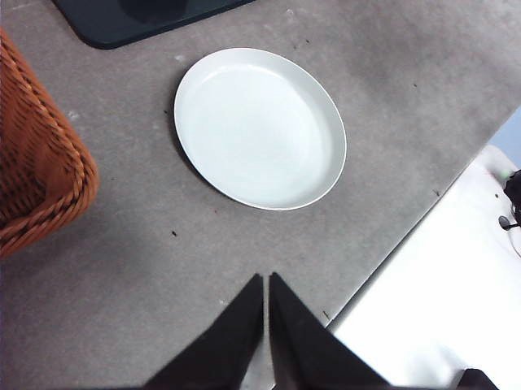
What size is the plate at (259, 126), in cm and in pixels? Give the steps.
True span ~ 18.8 cm
Opposite edges: (195, 64), (325, 194)
Span in pixels = sqrt((325 - 195)**2 + (194 - 64)**2) = 184 px
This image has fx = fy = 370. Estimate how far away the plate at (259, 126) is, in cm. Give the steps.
Depth = focal length * true span / span in pixels = 370 * 18.8 / 184 = 37.8 cm
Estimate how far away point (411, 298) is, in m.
0.390
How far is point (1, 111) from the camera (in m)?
0.282
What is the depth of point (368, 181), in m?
0.426
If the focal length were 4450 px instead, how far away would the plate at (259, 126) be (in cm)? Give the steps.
Depth = focal length * true span / span in pixels = 4450 * 18.8 / 184 = 454.7 cm
